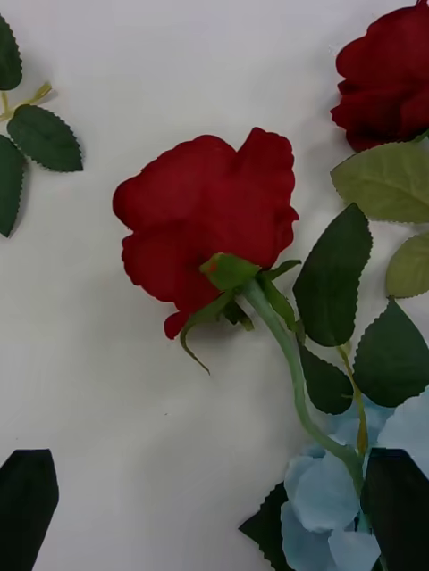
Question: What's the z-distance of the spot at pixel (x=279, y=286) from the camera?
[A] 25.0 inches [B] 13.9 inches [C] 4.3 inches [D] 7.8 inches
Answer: D

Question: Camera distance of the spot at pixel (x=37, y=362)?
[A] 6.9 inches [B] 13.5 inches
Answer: A

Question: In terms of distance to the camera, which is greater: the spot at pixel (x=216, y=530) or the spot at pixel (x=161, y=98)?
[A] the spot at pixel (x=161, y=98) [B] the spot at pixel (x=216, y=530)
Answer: A

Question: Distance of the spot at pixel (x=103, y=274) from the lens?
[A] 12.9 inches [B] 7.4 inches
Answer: B

